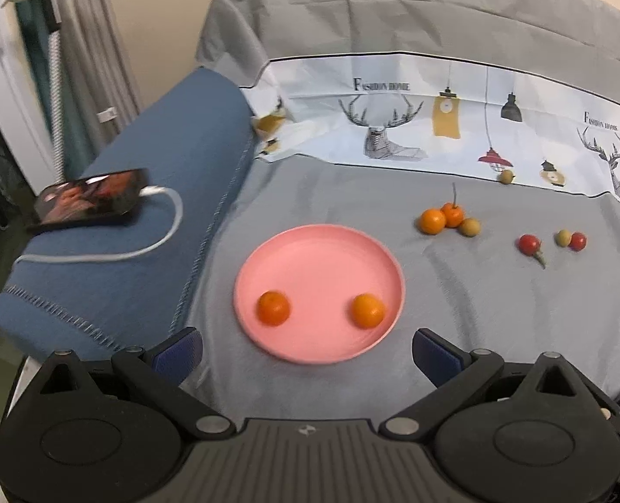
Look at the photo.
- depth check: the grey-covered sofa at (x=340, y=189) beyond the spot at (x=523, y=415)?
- yes
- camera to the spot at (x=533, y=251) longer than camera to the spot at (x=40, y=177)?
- no
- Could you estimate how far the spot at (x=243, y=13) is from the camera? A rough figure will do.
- 54 centimeters
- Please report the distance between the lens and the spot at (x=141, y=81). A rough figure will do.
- 86 centimeters
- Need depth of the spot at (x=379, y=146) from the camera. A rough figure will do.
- 62 centimeters
